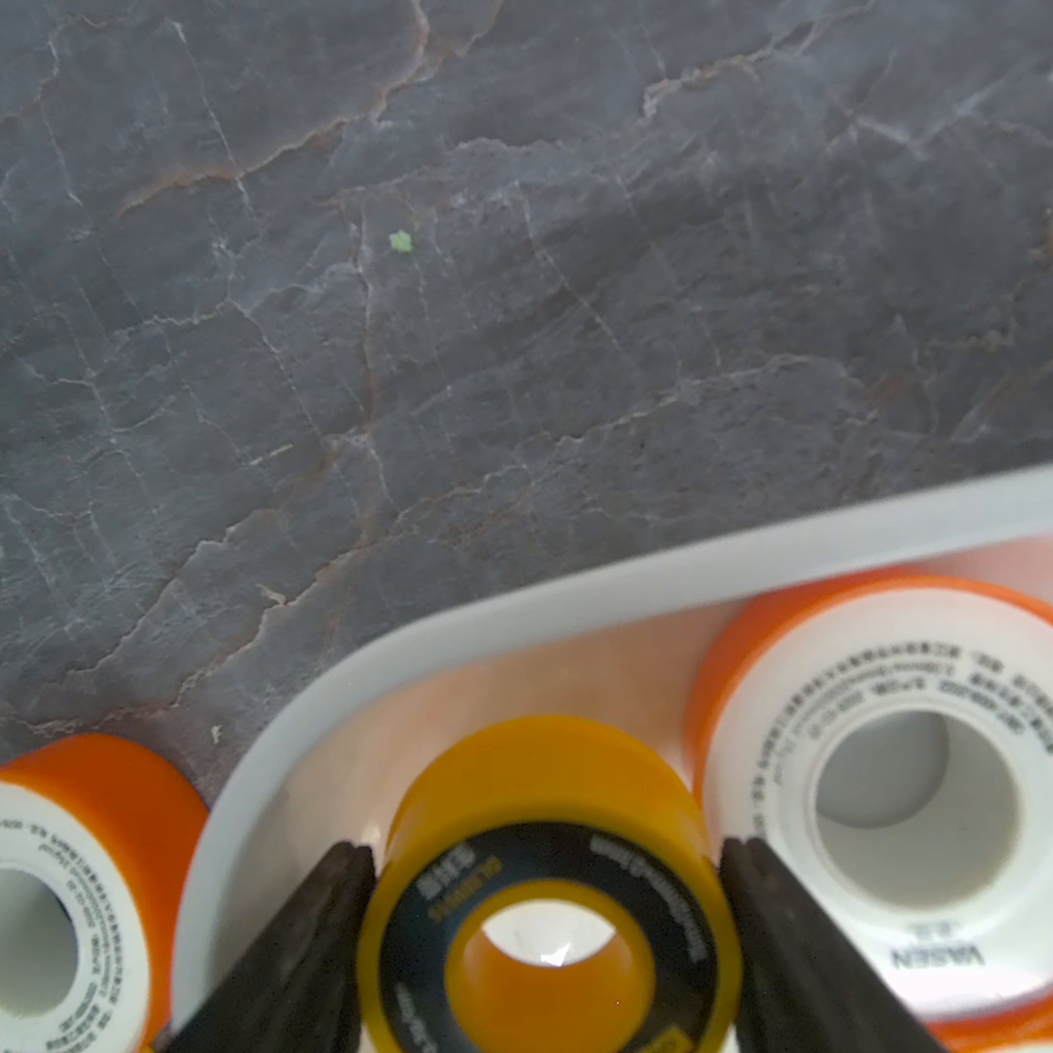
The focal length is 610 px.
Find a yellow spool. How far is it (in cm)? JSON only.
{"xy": [546, 812], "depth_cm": 8.0}
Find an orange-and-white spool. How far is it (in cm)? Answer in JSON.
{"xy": [31, 868], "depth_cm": 13.6}
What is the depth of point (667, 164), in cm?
12.4
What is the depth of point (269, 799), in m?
0.076
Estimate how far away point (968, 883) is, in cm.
9.8
